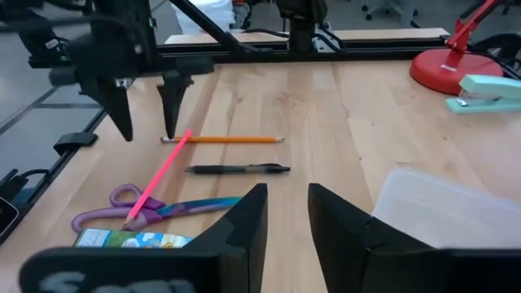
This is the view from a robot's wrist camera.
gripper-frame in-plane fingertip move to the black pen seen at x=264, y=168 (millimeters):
left: 6; down: 91
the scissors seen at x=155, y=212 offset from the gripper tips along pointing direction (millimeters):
162
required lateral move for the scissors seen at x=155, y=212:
left
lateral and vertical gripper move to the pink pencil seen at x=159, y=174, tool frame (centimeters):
left: 14.7; down: 10.1
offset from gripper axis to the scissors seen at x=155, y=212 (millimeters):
left: 134; down: 120
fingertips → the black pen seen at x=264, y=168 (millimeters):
240
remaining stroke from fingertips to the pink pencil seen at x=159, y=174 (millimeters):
221
